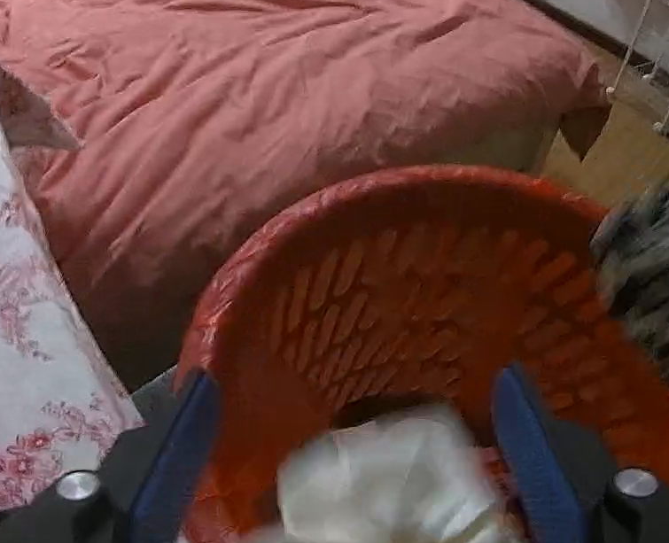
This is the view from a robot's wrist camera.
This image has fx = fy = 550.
Give me the depth of the surface at 269,213. Give it in centimeters. Number only. 64.4
Give the depth of the surface at 123,510 relative to the camera. Give it in centimeters. Number only. 7.2
The surface at 228,59 — depth, in centimeters? Number only. 81.8
For the surface at 504,344 and the surface at 364,28, which is farther from the camera? surface at 364,28
From where this photo was taken, how far away is the surface at 396,33, in centimeters? Number only. 90.3
Report the depth value at the surface at 138,119. Give it in centimeters. Number only. 69.7
